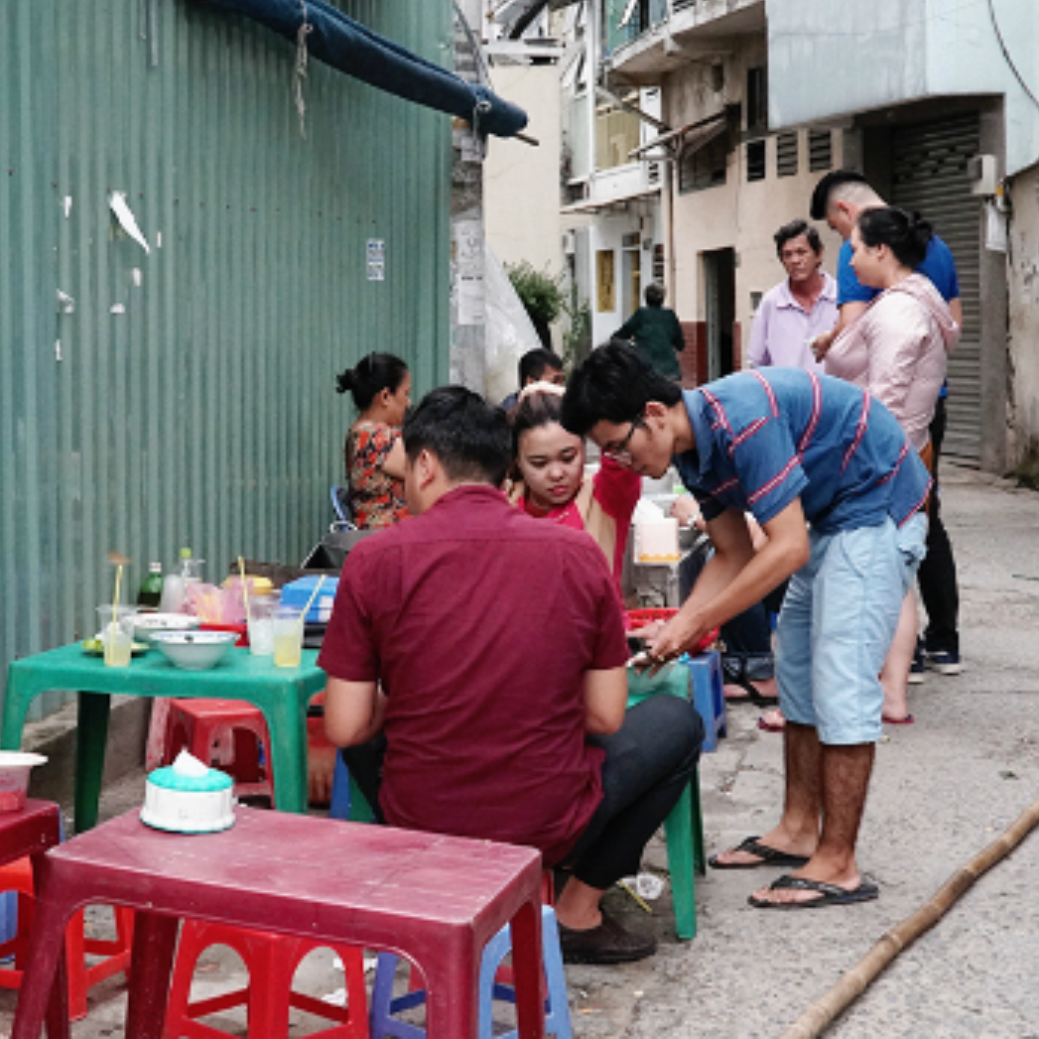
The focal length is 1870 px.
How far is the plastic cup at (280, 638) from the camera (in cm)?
452.7
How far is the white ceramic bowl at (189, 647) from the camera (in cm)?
444.5
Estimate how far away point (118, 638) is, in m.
4.59
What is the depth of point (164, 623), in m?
4.74
